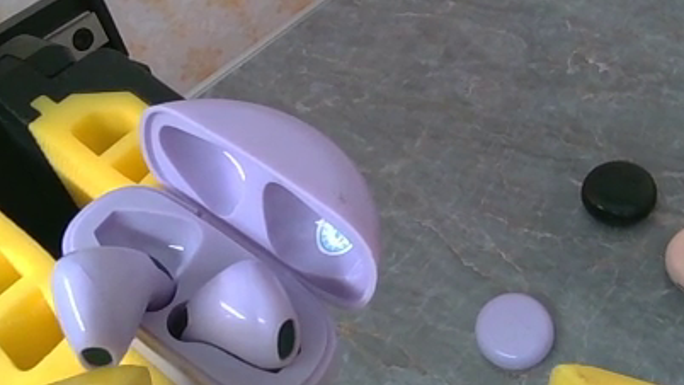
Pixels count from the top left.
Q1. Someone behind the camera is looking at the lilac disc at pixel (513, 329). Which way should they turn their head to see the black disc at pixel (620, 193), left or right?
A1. Right.

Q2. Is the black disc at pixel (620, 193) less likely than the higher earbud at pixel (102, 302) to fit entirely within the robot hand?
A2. Yes.

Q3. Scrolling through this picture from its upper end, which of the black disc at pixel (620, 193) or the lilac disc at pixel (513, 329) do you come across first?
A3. The black disc.

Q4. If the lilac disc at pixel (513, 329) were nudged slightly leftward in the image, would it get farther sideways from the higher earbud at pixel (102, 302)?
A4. No.

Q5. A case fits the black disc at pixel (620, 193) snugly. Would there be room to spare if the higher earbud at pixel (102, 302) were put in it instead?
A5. Yes.

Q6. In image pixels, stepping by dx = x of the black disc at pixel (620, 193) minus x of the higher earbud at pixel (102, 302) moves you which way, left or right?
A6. Right.

